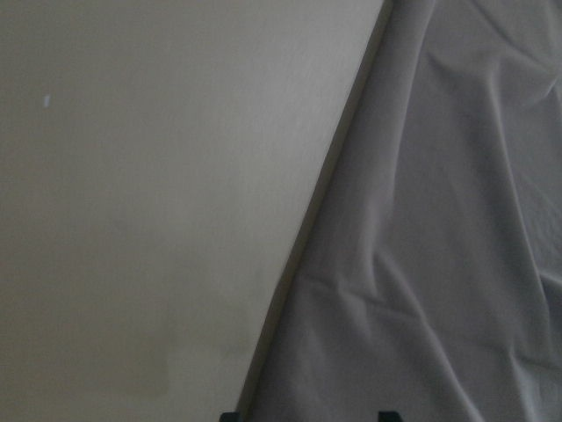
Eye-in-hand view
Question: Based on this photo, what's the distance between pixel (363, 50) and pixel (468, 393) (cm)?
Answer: 23.6 cm.

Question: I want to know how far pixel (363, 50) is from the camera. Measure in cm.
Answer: 26.6 cm.

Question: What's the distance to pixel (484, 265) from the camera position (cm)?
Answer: 29.5 cm.

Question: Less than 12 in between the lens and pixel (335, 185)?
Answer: Yes.

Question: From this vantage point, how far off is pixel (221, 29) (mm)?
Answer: 218 mm.

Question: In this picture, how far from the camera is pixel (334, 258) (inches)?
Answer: 9.0 in.

